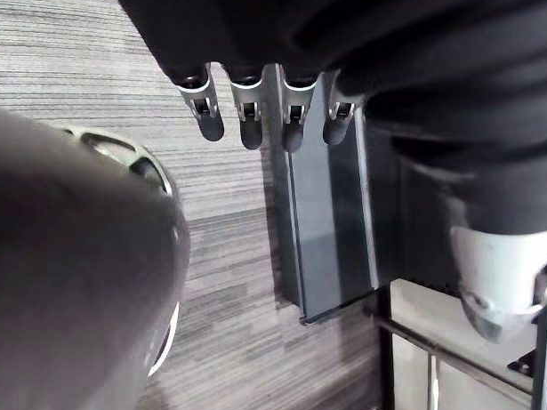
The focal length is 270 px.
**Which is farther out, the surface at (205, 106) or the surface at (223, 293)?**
surface at (223, 293)

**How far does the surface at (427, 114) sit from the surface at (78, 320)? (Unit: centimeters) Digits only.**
14.9

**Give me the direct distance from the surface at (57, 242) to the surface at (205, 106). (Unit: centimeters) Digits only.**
8.6

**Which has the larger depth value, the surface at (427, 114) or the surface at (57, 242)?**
surface at (57, 242)

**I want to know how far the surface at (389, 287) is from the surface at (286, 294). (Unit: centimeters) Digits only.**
34.2

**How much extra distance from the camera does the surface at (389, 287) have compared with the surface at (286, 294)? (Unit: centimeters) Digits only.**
13.5

